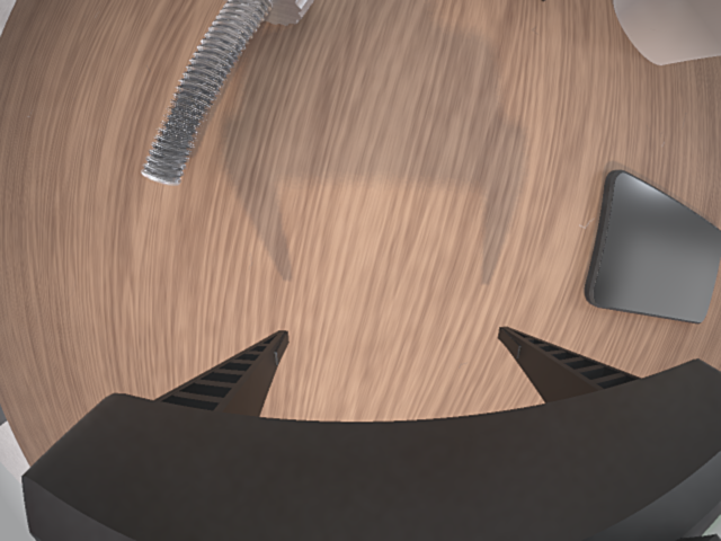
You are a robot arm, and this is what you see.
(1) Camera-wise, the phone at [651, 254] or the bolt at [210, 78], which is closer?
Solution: the bolt
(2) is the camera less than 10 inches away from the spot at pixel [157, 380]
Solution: yep
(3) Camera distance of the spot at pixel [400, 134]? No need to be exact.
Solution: 5 inches
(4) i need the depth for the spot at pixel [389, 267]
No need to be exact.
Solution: 6 inches
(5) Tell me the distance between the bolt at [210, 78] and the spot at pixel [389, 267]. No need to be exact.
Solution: 4 inches
